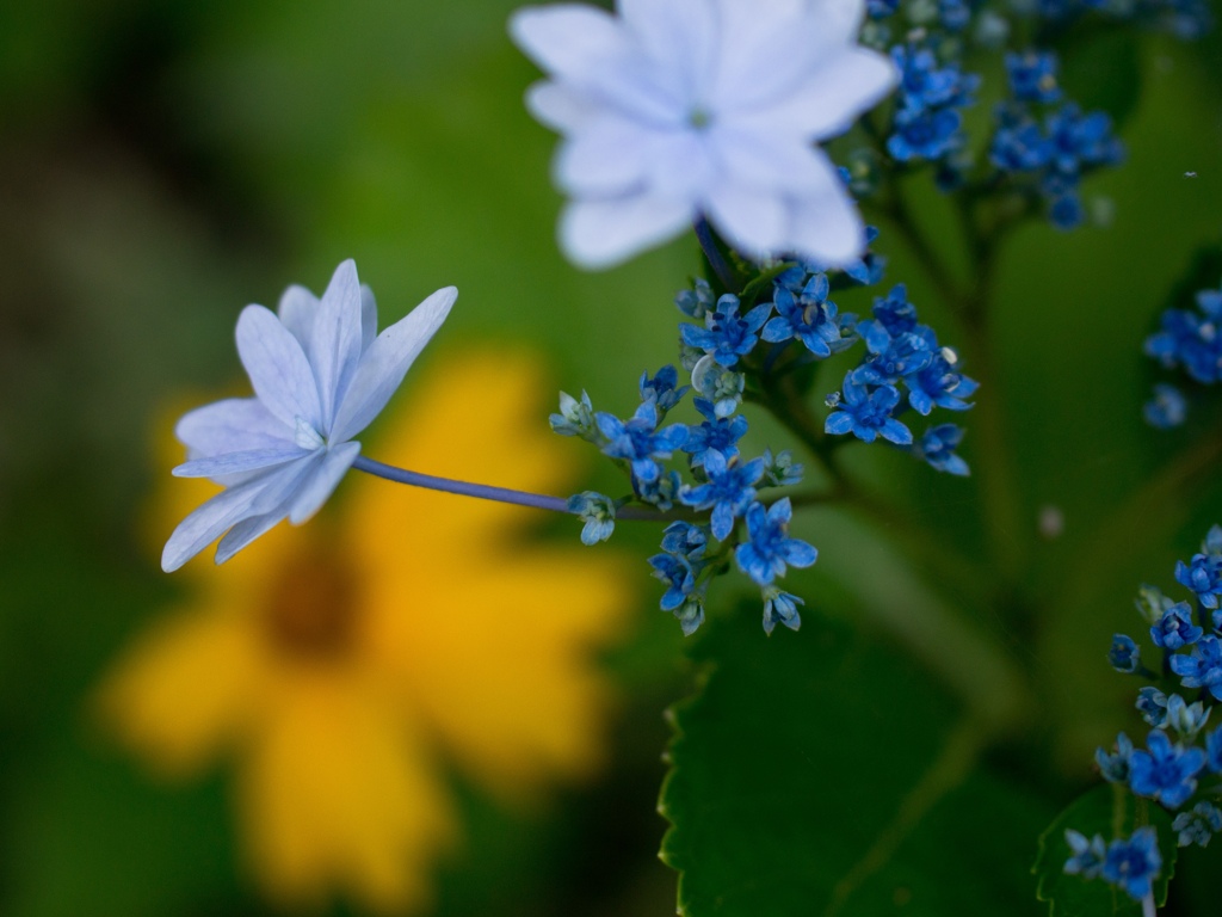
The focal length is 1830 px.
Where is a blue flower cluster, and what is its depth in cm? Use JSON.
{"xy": [720, 429], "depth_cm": 17.6}
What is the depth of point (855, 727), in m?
0.23
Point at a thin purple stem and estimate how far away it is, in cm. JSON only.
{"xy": [501, 492], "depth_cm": 17.7}
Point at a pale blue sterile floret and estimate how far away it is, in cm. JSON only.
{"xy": [296, 410], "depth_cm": 18.6}
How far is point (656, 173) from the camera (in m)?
0.15
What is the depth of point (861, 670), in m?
0.24
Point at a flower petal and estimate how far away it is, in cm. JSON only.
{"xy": [337, 339], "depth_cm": 18.4}
